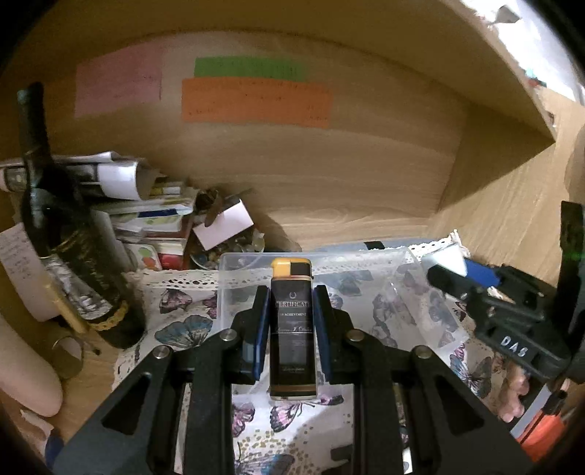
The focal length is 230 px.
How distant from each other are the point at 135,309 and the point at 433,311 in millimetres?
424

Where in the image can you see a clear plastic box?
(366,292)

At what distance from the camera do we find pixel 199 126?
0.822 feet

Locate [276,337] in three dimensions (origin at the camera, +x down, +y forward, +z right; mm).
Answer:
(48, 98, -7)

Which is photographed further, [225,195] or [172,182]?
[225,195]

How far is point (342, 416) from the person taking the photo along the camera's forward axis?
17.1cm

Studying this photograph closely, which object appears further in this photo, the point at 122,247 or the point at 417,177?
the point at 417,177

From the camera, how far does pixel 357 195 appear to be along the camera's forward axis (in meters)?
0.382

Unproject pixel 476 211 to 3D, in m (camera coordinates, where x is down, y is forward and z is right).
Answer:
(-0.049, 0.341, 0.373)

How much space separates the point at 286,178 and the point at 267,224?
0.280 ft

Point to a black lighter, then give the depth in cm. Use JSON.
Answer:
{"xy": [293, 329], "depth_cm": 10.1}

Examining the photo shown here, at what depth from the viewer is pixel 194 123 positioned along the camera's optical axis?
0.805ft

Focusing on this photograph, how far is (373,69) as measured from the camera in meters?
0.246

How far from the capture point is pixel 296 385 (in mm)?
84

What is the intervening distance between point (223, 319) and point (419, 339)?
259mm

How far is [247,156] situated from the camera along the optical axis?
295mm

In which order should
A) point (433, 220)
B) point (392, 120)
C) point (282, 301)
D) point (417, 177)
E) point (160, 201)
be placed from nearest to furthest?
1. point (282, 301)
2. point (160, 201)
3. point (392, 120)
4. point (417, 177)
5. point (433, 220)

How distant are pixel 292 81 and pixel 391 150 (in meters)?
0.204

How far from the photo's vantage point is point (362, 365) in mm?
59

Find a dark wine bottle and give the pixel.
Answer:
[66,249]
